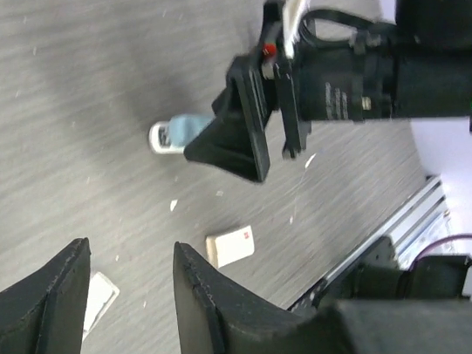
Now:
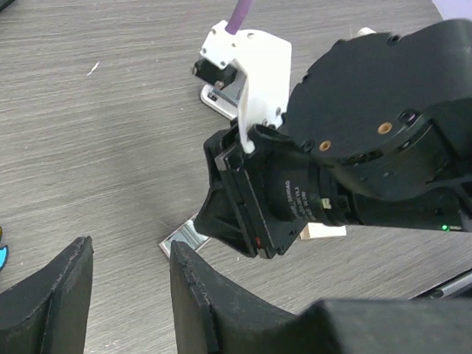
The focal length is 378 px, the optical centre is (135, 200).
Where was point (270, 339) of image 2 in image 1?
on the gripper
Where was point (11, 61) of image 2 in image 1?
out of view
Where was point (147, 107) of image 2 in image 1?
[25, 130]
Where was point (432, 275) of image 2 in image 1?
[320, 266]
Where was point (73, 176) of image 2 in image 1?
out of view
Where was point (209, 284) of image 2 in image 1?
on the gripper
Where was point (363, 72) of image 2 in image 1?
out of view
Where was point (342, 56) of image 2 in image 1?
moved
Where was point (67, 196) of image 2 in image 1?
out of view
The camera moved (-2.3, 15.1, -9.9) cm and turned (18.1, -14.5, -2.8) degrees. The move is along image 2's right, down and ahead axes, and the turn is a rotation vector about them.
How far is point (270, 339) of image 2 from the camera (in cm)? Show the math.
Match in image 1: it moves with the camera, so can't triangulate
Estimated depth ≈ 4.3 cm
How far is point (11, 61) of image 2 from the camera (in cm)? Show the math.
Match in image 1: out of view, so can't triangulate
Estimated depth ≈ 40.7 cm
